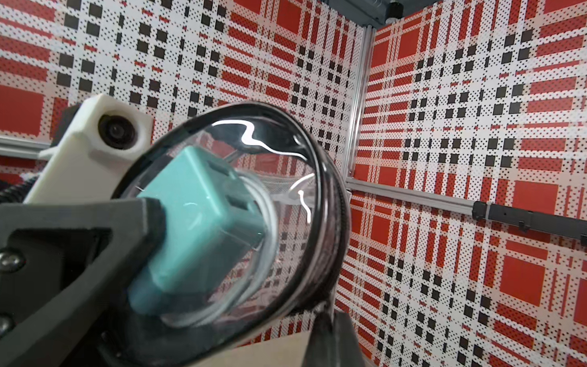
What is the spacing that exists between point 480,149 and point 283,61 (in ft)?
1.82

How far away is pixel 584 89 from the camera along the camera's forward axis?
1.289 ft

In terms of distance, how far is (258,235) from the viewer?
9.3 cm

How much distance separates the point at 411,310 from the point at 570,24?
25.67 inches

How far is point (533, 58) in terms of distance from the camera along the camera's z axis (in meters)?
0.46

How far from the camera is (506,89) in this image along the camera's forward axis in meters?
0.50

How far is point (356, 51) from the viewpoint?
2.875 feet

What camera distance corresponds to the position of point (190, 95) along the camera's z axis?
67.7 centimetres

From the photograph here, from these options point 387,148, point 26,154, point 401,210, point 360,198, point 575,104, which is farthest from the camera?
point 360,198

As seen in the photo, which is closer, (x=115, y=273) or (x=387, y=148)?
(x=115, y=273)

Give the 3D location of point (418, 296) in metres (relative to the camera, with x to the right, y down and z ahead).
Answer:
(0.323, 0.270, 0.647)

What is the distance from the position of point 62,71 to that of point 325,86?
1.992ft

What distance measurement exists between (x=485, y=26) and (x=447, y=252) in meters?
0.49

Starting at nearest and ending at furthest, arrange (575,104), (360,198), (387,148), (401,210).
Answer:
(575,104) < (401,210) < (387,148) < (360,198)

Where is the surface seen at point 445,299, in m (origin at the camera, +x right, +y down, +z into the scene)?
(0.359, 0.255, 0.587)

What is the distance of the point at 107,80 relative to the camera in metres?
0.60

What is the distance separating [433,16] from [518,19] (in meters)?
0.22

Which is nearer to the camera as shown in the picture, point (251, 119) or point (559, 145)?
point (251, 119)

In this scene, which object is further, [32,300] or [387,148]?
[387,148]

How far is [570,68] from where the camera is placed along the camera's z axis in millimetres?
411

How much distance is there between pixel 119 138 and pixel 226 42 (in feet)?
1.98

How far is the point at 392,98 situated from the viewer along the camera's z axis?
2.513 ft

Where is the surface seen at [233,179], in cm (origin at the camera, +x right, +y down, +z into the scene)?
(-2.1, -0.2, 10.3)
